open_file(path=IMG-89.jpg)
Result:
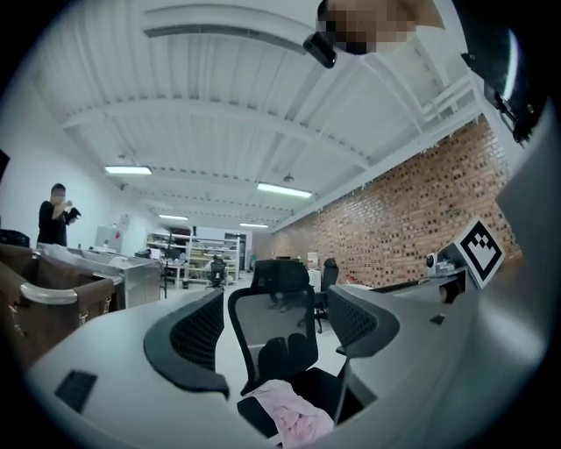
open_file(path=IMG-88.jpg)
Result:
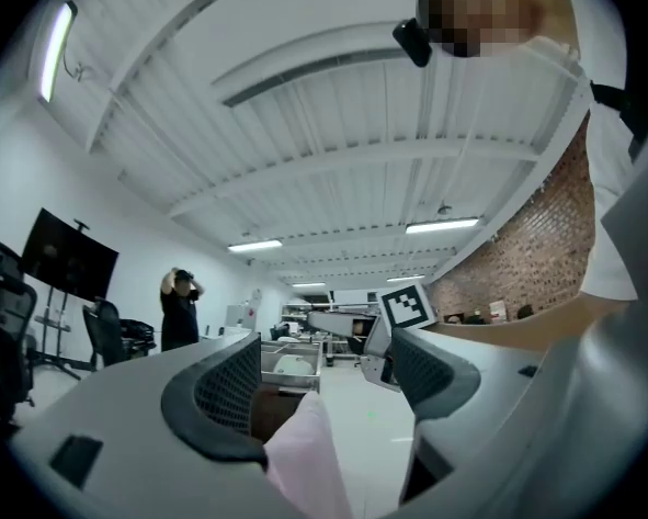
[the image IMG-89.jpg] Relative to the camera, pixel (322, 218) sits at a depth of 3.40 m.
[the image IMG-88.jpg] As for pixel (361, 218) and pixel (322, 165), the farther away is pixel (361, 218).
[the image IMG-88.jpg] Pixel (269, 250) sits 4.18 m from the camera.
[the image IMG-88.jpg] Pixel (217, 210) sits 2.56 m from the camera.
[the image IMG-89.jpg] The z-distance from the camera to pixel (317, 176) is 2.89 m.
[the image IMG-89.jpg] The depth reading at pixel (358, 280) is 2.16 m.
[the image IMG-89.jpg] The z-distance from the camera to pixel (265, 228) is 5.93 m.
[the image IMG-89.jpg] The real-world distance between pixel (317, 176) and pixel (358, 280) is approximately 2.34 m.
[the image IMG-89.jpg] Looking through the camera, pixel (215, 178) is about 2.81 m away.
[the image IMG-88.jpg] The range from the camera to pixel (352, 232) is 3.22 m.
